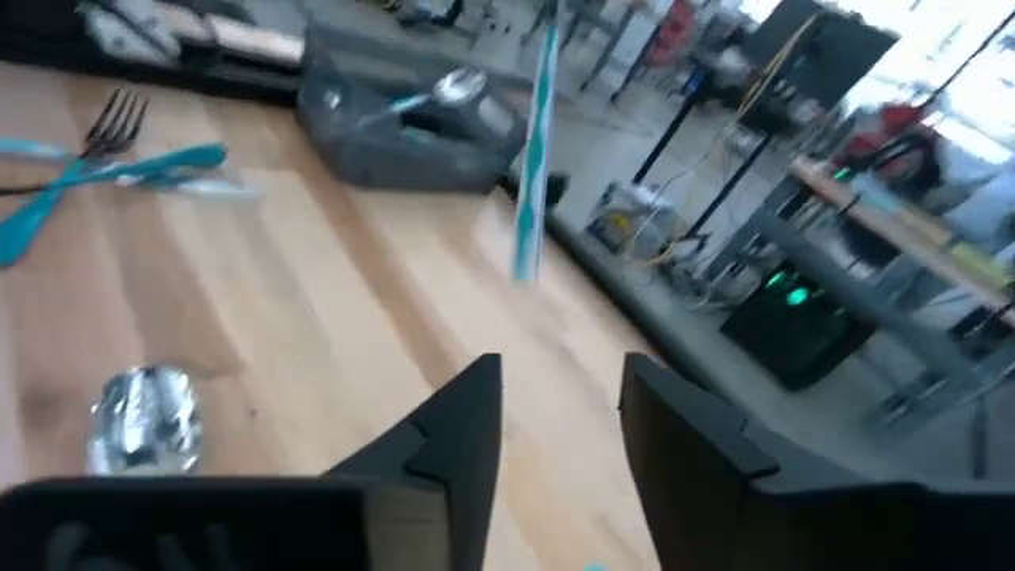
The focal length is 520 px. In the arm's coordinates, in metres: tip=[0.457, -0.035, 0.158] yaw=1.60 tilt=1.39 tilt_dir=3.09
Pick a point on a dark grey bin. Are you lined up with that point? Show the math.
Dark grey bin: pixel (416, 140)
Going straight down, the gripper lands: below the picture
Error right in the picture ~ -0.066 m
Error up in the picture ~ 0.352 m
Picture right, in the arm's axes = (cos(yaw), sin(yaw)) = (cos(1.60), sin(1.60)) = (-0.029, 1.000)
Picture up, in the arm's axes = (-sin(yaw), cos(yaw)) = (-1.000, -0.029)
Move = error right * picture right + error up * picture up = -0.066 * (-0.029, 1.000) + 0.352 * (-1.000, -0.029) = (-0.350, -0.076) m
New position = tip + move = (0.457, -0.035) + (-0.350, -0.076) = (0.107, -0.111) m
Length of the move = sqrt((-0.350)**2 + (-0.076)**2) = 0.358 m
Lined up (within 0.02 m)? 0.358 >= 0.02, so no
